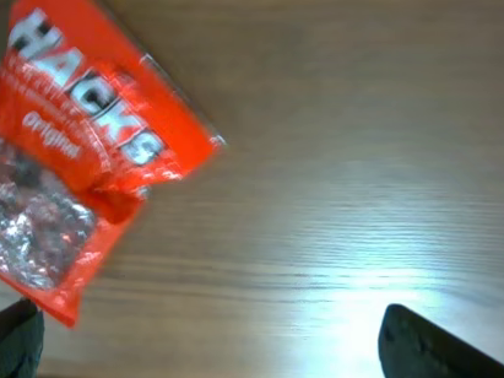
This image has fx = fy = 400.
Question: lateral offset of the bag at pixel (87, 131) from the gripper fingers?
Answer: Left 6.1cm

Question: Camera distance of the bag?
Answer: Around 19.7cm

Question: Is moving up or moving down in the wrist cam view what aims the gripper at the bag?
Answer: Up

